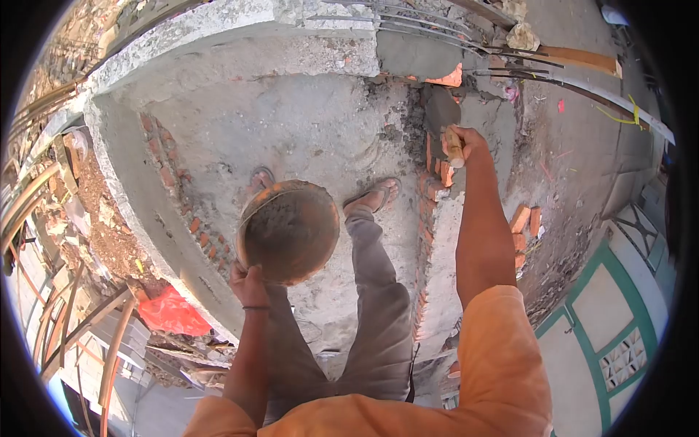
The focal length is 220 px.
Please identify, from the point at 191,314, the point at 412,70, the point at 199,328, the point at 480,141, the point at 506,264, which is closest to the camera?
the point at 506,264

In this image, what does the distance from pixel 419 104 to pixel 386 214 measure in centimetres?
46.4

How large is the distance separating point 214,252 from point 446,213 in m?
0.895

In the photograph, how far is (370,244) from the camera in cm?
70.3

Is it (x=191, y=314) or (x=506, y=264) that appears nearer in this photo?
(x=506, y=264)

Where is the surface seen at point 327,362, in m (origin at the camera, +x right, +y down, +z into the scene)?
(-0.126, 1.323, 1.668)

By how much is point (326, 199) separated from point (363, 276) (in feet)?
0.845

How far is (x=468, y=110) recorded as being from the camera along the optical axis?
493mm

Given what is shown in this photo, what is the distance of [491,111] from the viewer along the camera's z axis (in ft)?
1.589

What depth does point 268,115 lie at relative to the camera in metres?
0.664

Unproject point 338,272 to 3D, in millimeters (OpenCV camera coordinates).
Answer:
(-17, 291, 1092)

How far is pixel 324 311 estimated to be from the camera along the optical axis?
1.287 m

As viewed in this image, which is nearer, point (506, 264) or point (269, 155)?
point (506, 264)

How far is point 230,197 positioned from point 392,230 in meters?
0.718

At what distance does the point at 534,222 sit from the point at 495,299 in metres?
1.157

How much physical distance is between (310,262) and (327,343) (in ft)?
4.267

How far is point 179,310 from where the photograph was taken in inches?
26.83

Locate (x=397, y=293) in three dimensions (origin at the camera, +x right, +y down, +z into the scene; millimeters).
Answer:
(139, 196, 516)

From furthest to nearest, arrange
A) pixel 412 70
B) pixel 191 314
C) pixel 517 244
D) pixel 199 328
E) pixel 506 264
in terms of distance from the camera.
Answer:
pixel 517 244, pixel 199 328, pixel 191 314, pixel 412 70, pixel 506 264

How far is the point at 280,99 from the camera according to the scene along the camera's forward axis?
635mm

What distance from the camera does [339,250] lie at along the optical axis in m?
1.007

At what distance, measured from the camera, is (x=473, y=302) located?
0.218m

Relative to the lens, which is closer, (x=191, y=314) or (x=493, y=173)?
(x=493, y=173)
